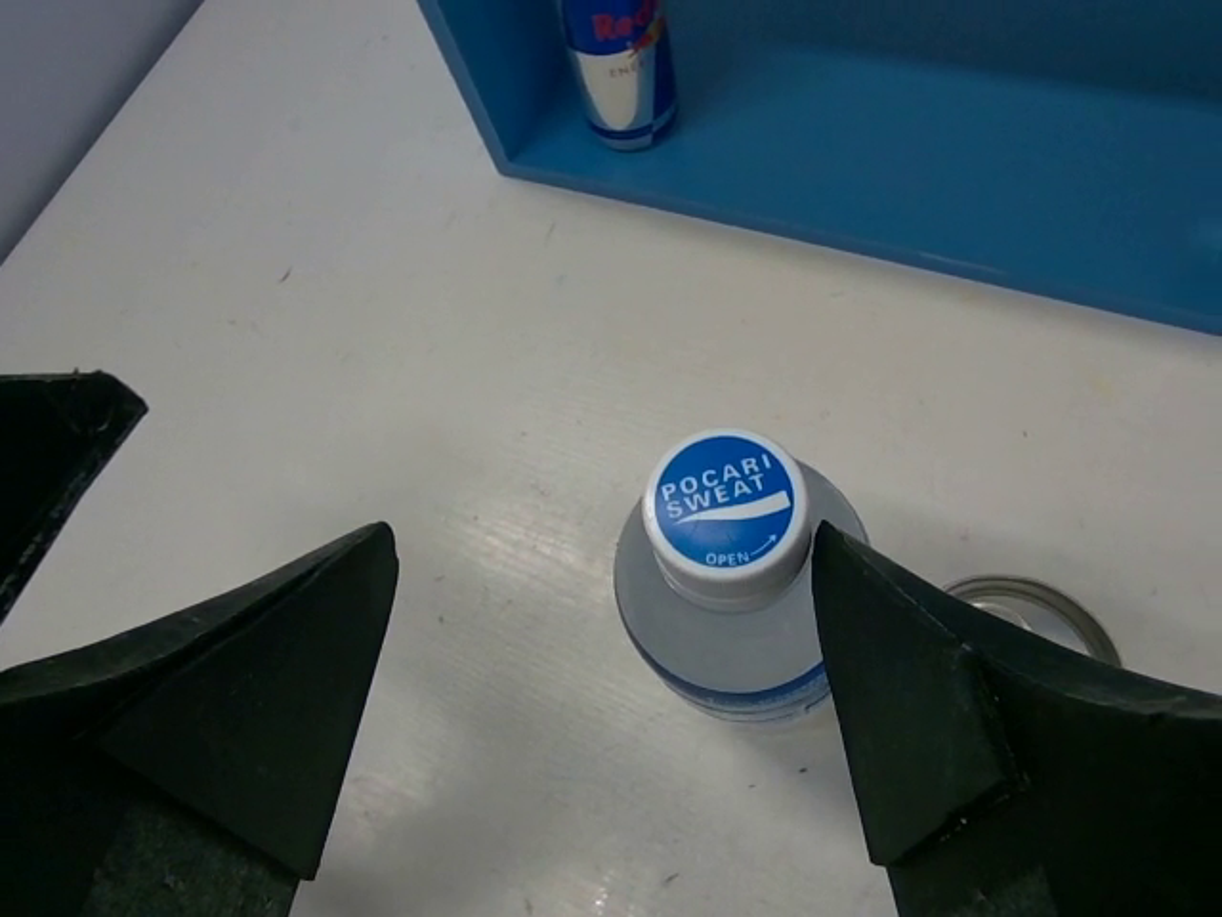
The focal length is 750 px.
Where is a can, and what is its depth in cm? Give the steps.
Position in the image: (617, 39)
Edges: (577, 77), (670, 66)
Size in the image = √((670 - 577)² + (77 - 66)²) = 94 px
Actual size ≈ 4.8 cm
Depth = focal length × actual size / size in the image = 750 × 4.8 / 94 = 38.3 cm
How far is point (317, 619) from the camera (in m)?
0.114
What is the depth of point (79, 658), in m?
0.082
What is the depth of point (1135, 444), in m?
0.320
